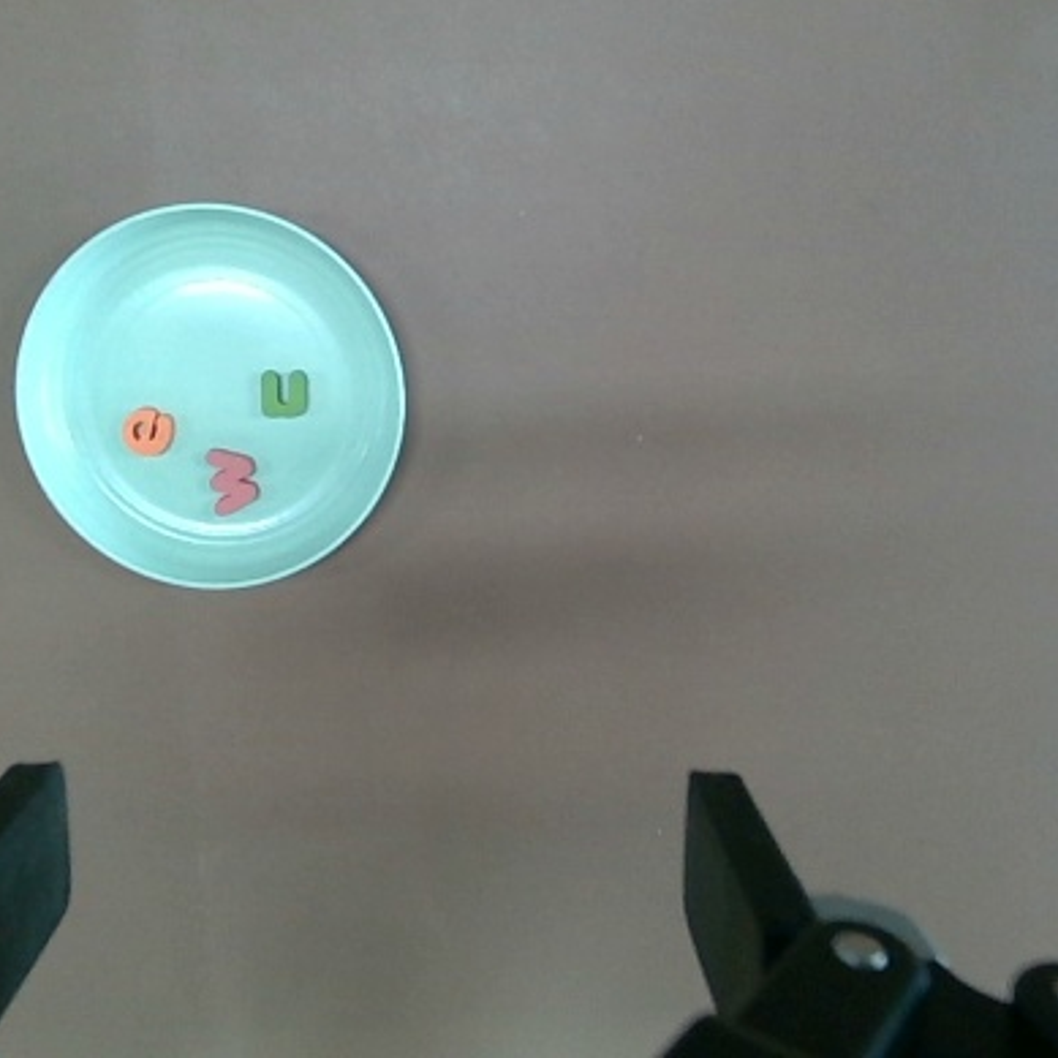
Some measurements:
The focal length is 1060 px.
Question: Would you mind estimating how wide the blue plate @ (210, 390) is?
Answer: 197 mm

